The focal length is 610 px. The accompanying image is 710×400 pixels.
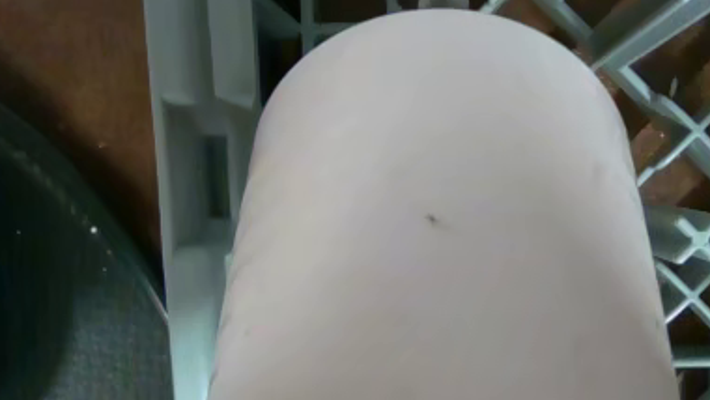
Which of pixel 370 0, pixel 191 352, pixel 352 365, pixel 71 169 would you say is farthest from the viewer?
pixel 71 169

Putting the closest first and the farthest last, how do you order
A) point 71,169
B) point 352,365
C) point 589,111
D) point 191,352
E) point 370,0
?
point 352,365
point 589,111
point 191,352
point 370,0
point 71,169

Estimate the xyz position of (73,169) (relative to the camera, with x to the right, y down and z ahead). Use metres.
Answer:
(-0.100, -0.011, 0.232)

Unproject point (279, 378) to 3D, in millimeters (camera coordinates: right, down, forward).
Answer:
(-9, 21, 72)

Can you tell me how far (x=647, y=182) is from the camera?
7.83 inches

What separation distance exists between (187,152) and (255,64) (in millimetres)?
37

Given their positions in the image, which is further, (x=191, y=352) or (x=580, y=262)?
(x=191, y=352)

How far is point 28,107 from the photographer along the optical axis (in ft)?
0.794

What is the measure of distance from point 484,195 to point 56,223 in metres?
0.204

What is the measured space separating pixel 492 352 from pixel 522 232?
1.7 cm

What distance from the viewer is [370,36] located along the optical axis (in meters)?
0.098

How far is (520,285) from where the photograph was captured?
71 mm

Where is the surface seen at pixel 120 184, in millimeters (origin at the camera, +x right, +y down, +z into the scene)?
(-86, -5, 237)

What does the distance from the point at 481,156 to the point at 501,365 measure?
0.029 metres

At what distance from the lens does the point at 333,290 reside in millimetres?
74

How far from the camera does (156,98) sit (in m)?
0.126

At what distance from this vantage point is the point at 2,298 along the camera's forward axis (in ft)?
0.798

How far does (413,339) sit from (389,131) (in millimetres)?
30

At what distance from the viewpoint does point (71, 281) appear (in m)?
0.239

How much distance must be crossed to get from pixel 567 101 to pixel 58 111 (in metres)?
0.206

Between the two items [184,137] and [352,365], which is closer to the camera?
[352,365]

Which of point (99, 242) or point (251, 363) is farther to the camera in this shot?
point (99, 242)

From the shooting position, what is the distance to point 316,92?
3.80 inches
